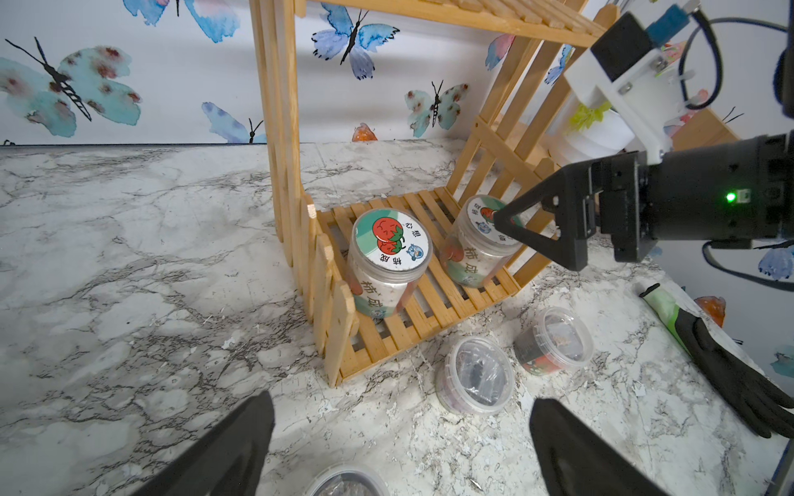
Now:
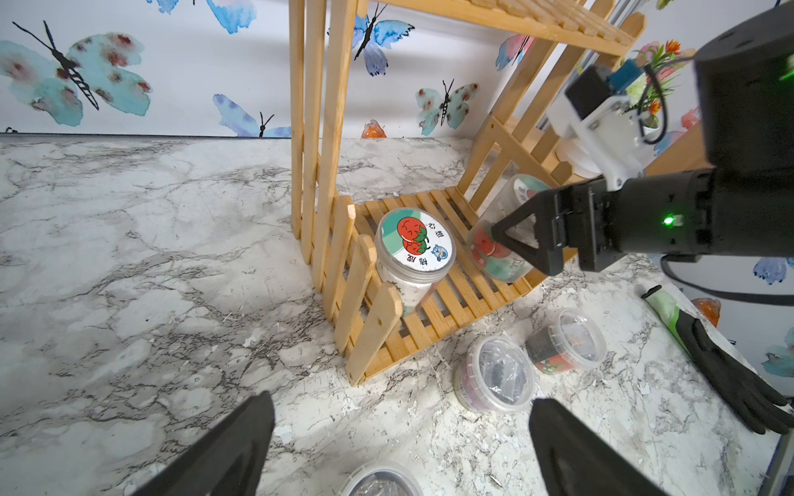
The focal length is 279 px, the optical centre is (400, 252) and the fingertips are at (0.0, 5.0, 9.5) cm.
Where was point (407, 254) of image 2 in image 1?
[380, 254]
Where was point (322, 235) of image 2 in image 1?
[295, 236]
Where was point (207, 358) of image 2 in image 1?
[186, 359]
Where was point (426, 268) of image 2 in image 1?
[400, 267]
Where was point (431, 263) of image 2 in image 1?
[406, 263]
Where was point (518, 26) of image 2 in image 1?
[474, 21]
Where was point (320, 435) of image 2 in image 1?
[295, 436]
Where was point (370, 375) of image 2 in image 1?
[347, 376]
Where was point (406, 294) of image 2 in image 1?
[383, 294]
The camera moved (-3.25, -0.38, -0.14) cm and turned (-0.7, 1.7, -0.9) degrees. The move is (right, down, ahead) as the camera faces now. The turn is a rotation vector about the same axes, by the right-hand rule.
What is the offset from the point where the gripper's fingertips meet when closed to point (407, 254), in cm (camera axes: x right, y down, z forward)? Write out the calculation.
In image 1: (380, 254)
Lens distortion: small
Without the rotation = (380, 254) rotated by (0.7, -1.7, 0.9) degrees = (372, 250)
Disparity in x = 372 - 407 = -35 px
Pixels from centre = 372 - 400 = -28 px
Depth = (focal length * move right - pixels from centre * move ahead) / disparity = (279 * (-3.25) - (-28) * (-0.14)) / (-35) = (-906.75 - 3.92) / (-35) = -910.67 / (-35) = 26.0 cm
Right of the camera = (x - centre x) * depth / focal length = (407 - 400) * 26.0 / 279 = 0.7 cm
Down from the camera = (y - centre y) * depth / focal length = (254 - 252) * 26.0 / 279 = 0.2 cm
From the fingertips = (right, down, depth) - fingertips = (0.7, 0.2, 26.0) - (0.0, 5.0, 9.5) = (0.7, -4.8, 16.5) cm
Between the fingers? no
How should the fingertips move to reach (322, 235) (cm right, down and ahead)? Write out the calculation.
In image 1: (295, 236)
Lens distortion: small
Without the rotation = (295, 236) rotated by (0.7, -1.7, 0.9) degrees = (286, 231)
Disparity in x = 286 - 322 = -36 px
Pixels from centre = 286 - 400 = -114 px
Depth = (focal length * move right - pixels from centre * move ahead) / disparity = (279 * (-3.25) - (-114) * (-0.14)) / (-36) = (-906.75 - 15.96) / (-36) = -922.71 / (-36) = 25.6 cm
Right of the camera = (x - centre x) * depth / focal length = (322 - 400) * 25.6 / 279 = -7.2 cm
Down from the camera = (y - centre y) * depth / focal length = (235 - 252) * 25.6 / 279 = -1.6 cm
From the fingertips = (right, down, depth) - fingertips = (-7.2, -1.6, 25.6) - (0.0, 5.0, 9.5) = (-7.2, -6.6, 16.1) cm
Between the fingers? no
